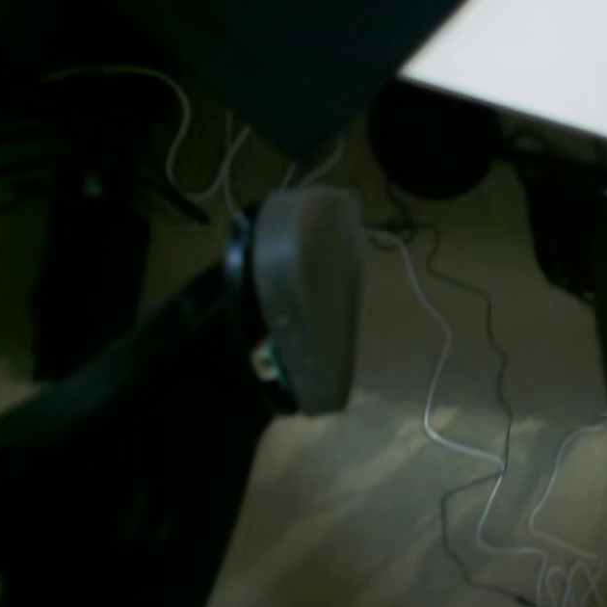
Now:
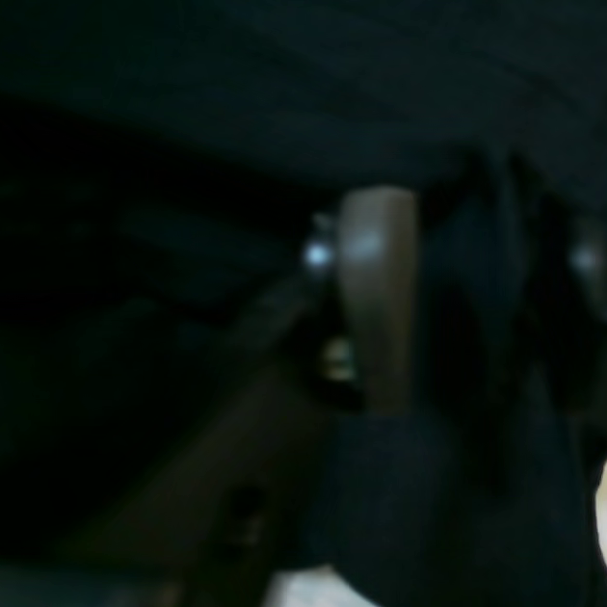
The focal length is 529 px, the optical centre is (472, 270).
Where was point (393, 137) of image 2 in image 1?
out of view
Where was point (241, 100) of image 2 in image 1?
out of view
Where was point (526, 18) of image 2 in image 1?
out of view
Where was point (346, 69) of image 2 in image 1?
out of view
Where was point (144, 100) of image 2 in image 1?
out of view
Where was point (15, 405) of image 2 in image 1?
out of view
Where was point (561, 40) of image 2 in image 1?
out of view
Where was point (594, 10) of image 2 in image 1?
out of view
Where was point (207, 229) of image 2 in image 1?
out of view
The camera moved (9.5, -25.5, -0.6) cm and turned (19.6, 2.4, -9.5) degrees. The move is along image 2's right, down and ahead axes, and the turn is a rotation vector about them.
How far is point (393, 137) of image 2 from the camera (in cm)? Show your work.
In image 1: out of view, so can't triangulate
Estimated depth ≈ 16.4 cm
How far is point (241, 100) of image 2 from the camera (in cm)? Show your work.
In image 1: out of view, so can't triangulate
Estimated depth ≈ 15.1 cm
